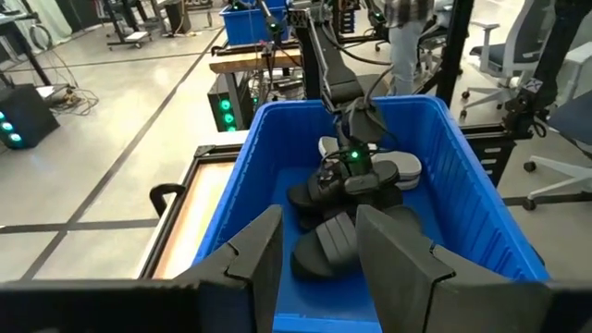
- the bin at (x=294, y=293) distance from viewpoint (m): 0.6
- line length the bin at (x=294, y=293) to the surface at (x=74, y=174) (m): 2.8
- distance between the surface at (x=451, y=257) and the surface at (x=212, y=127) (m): 3.1
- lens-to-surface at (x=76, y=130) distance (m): 3.2
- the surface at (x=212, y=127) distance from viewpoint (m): 3.0
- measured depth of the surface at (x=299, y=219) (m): 0.7
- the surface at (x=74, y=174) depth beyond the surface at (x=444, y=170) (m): 2.0
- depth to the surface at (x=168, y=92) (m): 3.8
